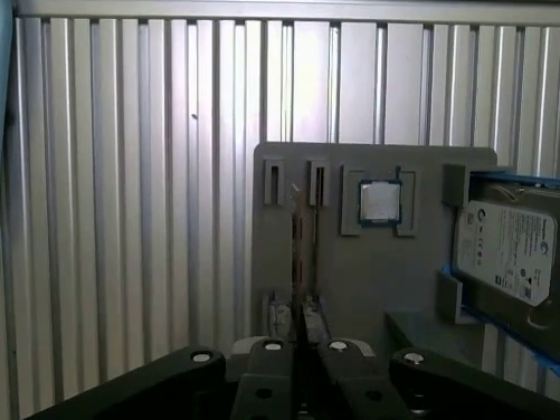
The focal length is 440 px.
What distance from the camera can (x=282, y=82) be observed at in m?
0.364

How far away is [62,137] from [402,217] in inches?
11.42

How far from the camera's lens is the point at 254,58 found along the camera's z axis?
0.360 meters

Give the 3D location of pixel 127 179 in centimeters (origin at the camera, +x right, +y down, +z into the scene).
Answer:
(-12.8, -2.6, 36.6)

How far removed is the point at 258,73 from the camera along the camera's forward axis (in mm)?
362

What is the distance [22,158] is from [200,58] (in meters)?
0.170

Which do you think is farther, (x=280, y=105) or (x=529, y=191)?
(x=280, y=105)

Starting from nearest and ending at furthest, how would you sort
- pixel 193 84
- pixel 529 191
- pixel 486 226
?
pixel 529 191
pixel 486 226
pixel 193 84

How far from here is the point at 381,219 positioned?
1.200 feet

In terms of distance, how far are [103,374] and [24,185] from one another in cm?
17.7

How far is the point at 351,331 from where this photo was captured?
38.6cm

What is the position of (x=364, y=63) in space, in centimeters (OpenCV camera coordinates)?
(7.1, -12.3, 36.6)

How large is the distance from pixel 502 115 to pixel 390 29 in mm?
121

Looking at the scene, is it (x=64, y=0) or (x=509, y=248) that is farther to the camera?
(x=64, y=0)

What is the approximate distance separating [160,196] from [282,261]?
0.117 metres

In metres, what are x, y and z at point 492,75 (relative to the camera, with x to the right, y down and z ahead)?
(0.180, -0.114, 0.375)

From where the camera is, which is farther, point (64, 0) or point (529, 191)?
point (64, 0)

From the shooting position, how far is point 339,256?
0.377 metres

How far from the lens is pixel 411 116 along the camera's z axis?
37.4cm

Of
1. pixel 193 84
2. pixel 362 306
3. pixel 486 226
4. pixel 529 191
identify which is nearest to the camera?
pixel 529 191

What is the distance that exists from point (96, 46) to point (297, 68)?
168 mm

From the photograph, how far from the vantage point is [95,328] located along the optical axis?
1.246ft

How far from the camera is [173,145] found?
0.365 meters
